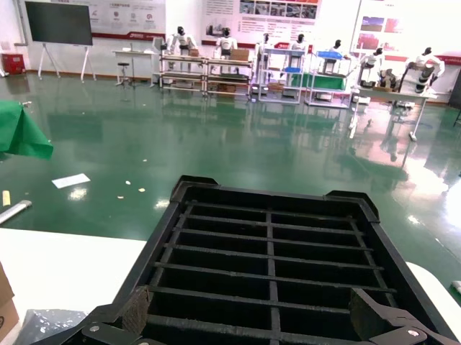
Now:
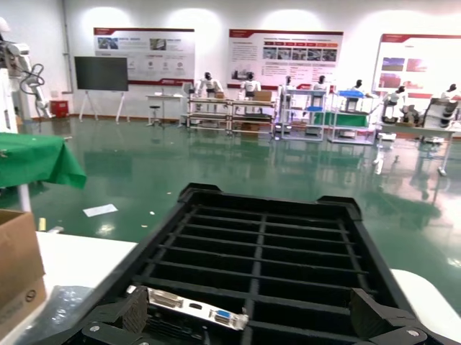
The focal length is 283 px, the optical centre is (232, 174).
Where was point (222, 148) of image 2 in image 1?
[197, 110]
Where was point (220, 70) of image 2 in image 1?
[194, 24]
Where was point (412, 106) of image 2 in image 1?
[390, 70]
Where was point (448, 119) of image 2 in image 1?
[423, 85]
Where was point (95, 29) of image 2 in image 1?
out of view
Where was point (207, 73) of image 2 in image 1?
[179, 28]
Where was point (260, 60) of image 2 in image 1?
[236, 15]
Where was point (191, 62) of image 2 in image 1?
[161, 14]
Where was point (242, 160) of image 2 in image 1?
[218, 123]
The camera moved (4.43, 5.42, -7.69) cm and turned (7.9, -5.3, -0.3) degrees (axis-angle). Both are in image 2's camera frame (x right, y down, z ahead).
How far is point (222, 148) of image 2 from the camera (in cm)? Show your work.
Match in image 1: (197, 110)
Lens distortion: small
Without the rotation = (197, 110) rotated by (-7.9, 5.3, 0.3) degrees = (224, 150)
Shift in x = 224 - 222 = 2 px, too small to triangulate
Depth by eye ≈ 509.9 cm
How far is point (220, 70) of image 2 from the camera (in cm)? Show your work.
Match in image 1: (194, 24)
Lens distortion: small
Without the rotation = (194, 24) rotated by (-7.9, 5.3, 0.3) degrees = (223, 72)
Shift in x = 223 - 220 = 3 px, too small to triangulate
Depth by eye ≈ 667.8 cm
